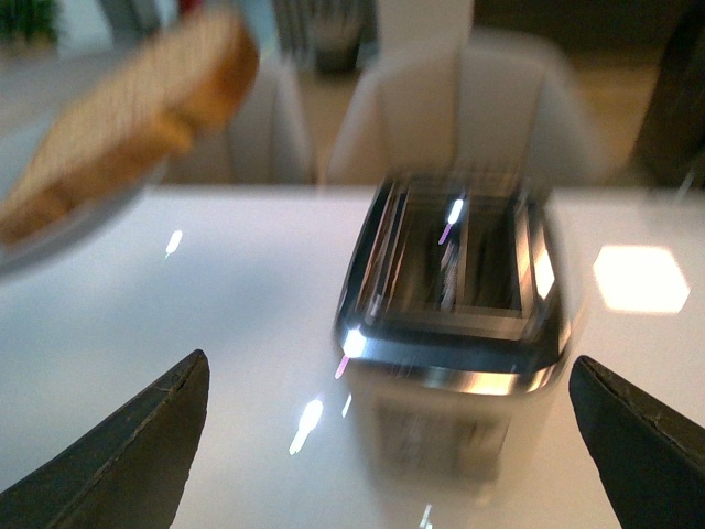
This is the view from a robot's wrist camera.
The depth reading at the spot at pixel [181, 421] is 8.5 centimetres.
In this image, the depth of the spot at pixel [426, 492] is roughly 37.9 centimetres.
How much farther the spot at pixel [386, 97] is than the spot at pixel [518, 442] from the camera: 52.2 centimetres.
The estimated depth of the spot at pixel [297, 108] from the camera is 86.5 centimetres.
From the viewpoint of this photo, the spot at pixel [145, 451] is 7.4 centimetres away.
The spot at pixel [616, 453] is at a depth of 8.5 centimetres.
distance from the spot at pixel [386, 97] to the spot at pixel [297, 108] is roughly 17.7 centimetres
